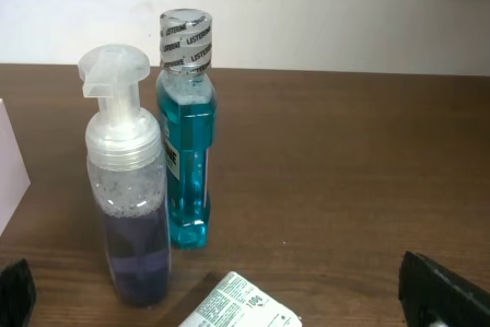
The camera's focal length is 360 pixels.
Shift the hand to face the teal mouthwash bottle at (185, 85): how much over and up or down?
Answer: The offset is 0.011 meters to the left and 0.017 meters up.
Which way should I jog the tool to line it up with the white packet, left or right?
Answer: Pretty sure it's right.
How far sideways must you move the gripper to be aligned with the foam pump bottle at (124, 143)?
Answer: For the foam pump bottle at (124, 143): 0.041 meters to the left.
